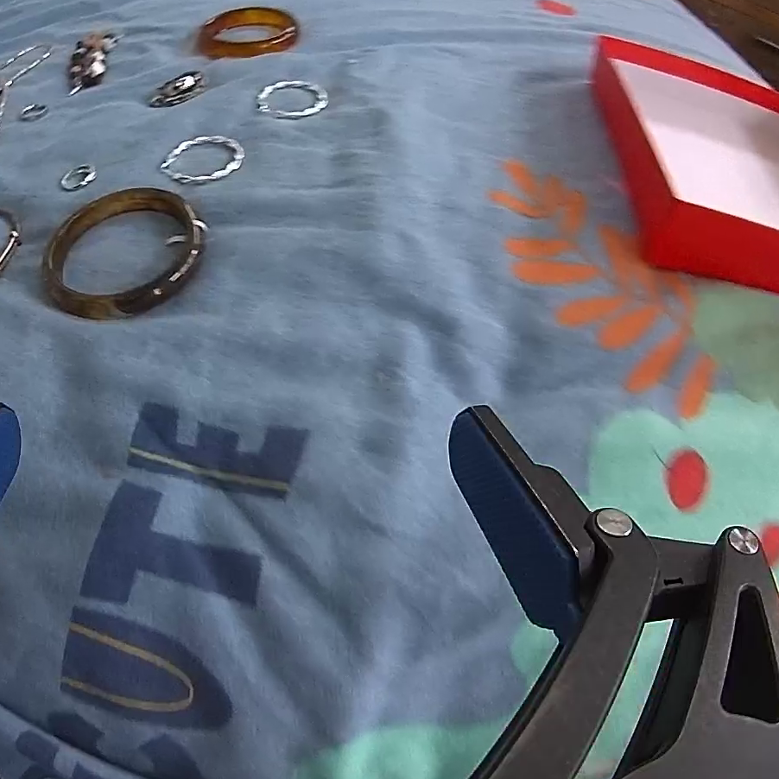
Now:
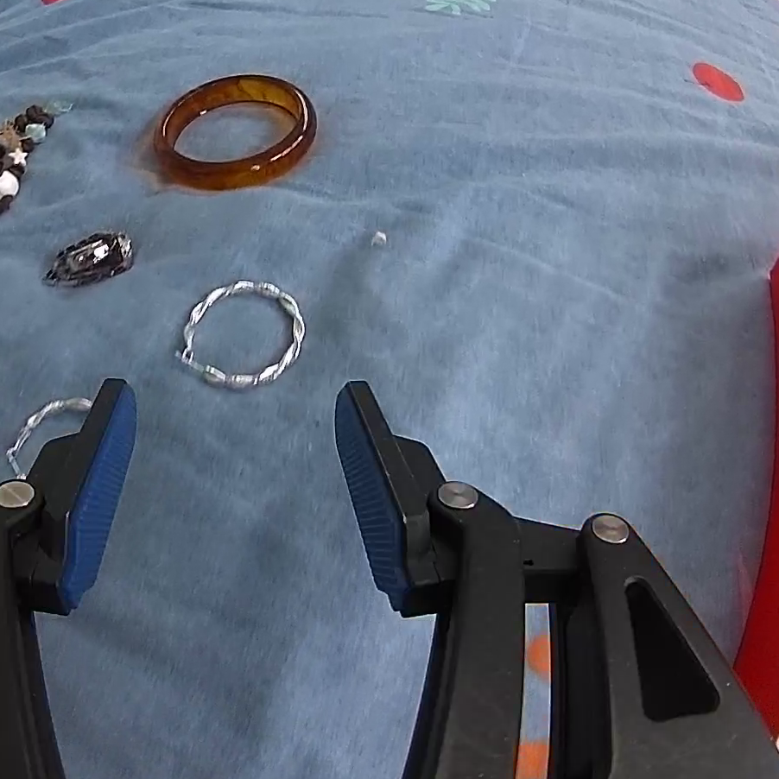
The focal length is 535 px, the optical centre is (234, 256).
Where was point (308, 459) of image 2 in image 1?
[347, 129]
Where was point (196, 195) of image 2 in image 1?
[237, 59]
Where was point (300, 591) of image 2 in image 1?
[365, 169]
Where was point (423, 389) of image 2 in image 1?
[393, 101]
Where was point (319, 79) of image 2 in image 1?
[293, 11]
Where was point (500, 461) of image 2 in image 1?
[442, 128]
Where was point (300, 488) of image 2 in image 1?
[348, 138]
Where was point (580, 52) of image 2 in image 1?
out of view
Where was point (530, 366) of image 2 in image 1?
[445, 101]
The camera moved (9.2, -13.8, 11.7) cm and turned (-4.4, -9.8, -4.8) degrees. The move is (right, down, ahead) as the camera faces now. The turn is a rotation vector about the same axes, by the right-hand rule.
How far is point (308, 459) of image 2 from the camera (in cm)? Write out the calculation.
Match in image 1: (347, 129)
Lens distortion: too large to triangulate
Estimated depth ≈ 14.0 cm
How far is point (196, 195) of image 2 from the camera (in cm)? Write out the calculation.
Match in image 1: (237, 59)
Lens distortion: too large to triangulate
Estimated depth ≈ 22.6 cm
